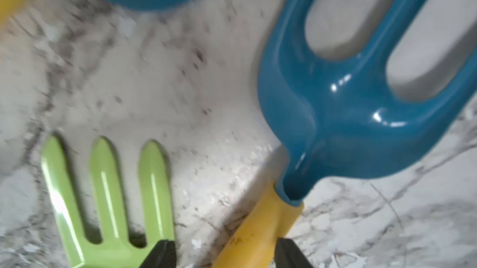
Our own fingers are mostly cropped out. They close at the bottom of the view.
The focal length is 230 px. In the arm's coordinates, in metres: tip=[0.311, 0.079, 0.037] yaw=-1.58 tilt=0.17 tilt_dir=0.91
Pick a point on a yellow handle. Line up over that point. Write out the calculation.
Yellow handle: at (249, 257)
Spot straight below the gripper: (226, 206)
Gap right in the image ≈ 0.013 m
Gap up in the image ≈ -0.010 m
Image right, in the arm's axes = (cos(yaw), sin(yaw)) = (cos(-1.58), sin(-1.58)) = (-0.009, -1.000)
Image up, in the arm's axes = (-sin(yaw), cos(yaw)) = (1.000, -0.009)
Move = gap right · image right + gap up · image up = 0.013 · (-0.009, -1.000) + (-0.010) · (1.000, -0.009) = (-0.010, -0.013) m
Goal = tip + move = (0.311, 0.079) + (-0.010, -0.013) = (0.301, 0.066) m
Distance to move = √((-0.010)² + (-0.013)²) = 0.016 m
Already lined up (within 0.02 m)? 0.016 < 0.02, so yes
